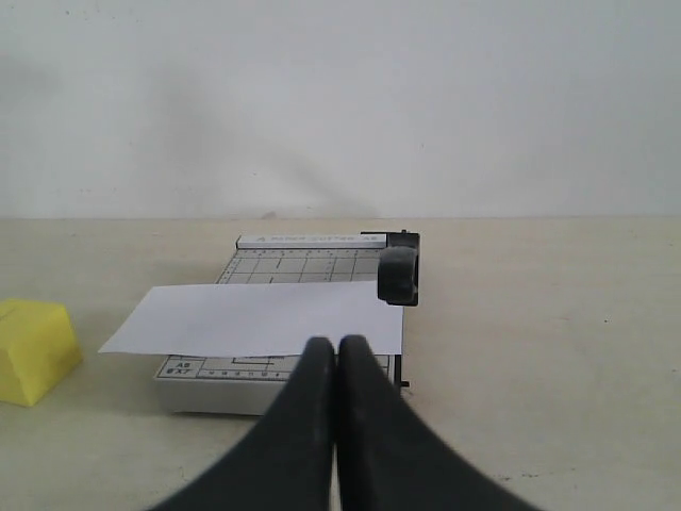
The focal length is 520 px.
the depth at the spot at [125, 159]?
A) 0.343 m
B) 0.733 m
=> B
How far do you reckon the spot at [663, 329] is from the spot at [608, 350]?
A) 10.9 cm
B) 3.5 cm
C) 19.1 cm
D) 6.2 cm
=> D
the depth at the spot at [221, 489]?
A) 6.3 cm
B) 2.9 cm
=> A
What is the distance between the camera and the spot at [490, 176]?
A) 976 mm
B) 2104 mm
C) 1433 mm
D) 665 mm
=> D
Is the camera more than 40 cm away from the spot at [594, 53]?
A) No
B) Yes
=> B
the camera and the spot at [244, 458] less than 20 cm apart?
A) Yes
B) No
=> A
